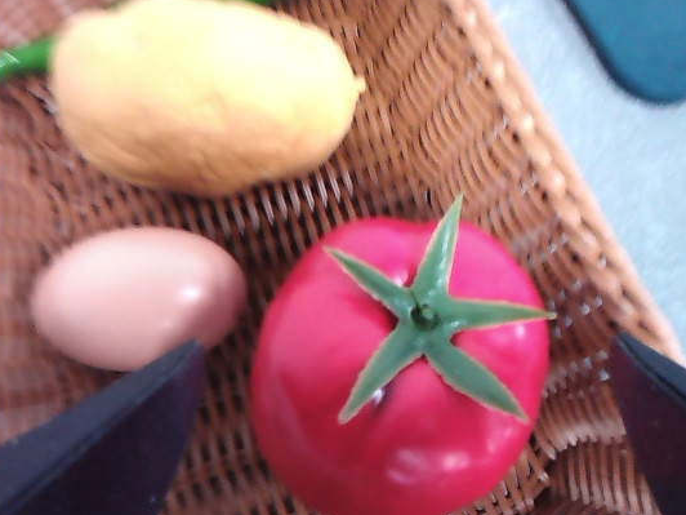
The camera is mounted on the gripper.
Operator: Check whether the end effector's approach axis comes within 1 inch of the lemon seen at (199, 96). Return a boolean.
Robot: False
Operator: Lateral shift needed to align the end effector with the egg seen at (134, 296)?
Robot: 81 millimeters left.
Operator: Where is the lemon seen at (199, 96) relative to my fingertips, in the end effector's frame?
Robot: The gripper should go 63 millimeters left, 42 millimeters up and 70 millimeters forward.
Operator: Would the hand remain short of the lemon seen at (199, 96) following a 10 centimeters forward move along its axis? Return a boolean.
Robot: False
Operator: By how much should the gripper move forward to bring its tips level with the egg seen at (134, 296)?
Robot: 47 millimeters along the approach axis.
